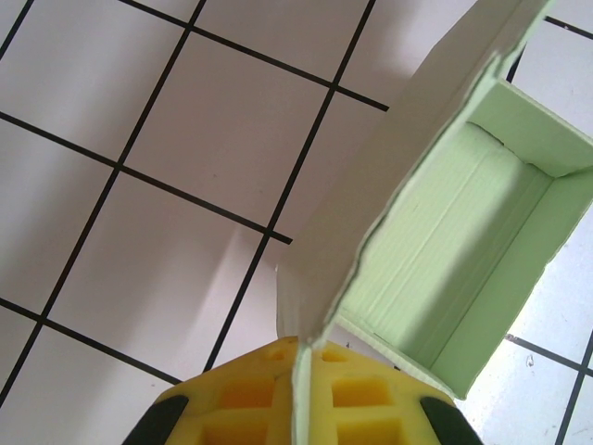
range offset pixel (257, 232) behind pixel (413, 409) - 6.2in
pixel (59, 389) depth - 8.2in
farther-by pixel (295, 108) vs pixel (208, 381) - 6.2in
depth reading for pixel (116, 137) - 8.8in
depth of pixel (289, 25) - 9.2in
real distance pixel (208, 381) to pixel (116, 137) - 7.8in
